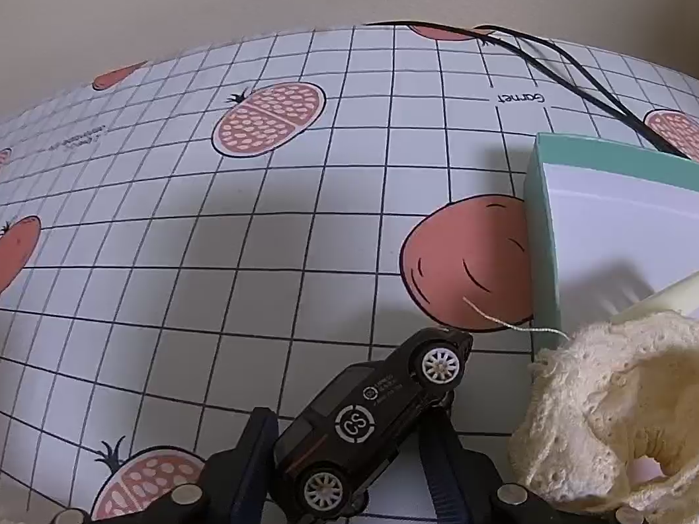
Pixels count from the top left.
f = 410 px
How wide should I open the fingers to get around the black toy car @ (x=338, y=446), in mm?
25 mm

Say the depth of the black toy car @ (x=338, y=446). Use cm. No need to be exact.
10 cm

